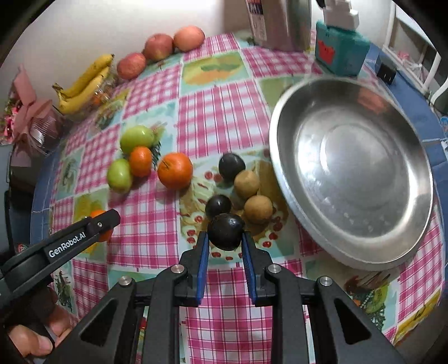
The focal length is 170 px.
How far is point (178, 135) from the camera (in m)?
0.218
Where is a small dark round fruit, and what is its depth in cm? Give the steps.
Pixel: (226, 228)
Opposite edges: (220, 249), (229, 213)
Size in pixels = √((229 − 220)² + (249 − 213)²) = 37 px
Actual size ≈ 2.5 cm
Distance = focal length × actual size ÷ size in pixels = 170 × 2.5 ÷ 37 = 11.5 cm
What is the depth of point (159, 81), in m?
0.272
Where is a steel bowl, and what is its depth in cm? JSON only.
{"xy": [352, 168], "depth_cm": 15.4}
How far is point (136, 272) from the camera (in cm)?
17.6
